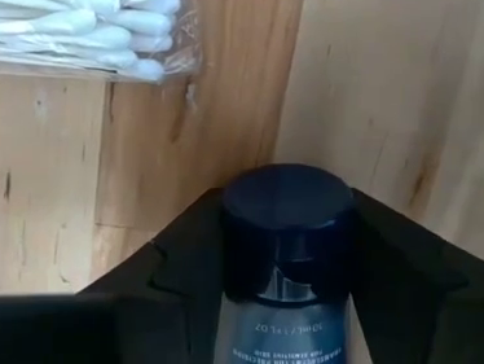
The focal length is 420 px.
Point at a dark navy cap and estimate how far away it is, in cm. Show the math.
Location: (286, 202)
Endpoints: (288, 165), (288, 302)
Size in the image = 302 − 165 = 137 px
True size ≈ 3.0 cm
Depth = focal length × true size ÷ size in the image = 420 × 3.0 ÷ 137 = 9.2 cm
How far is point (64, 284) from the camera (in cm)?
11.0
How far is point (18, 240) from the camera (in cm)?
10.7
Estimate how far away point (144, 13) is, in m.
0.084
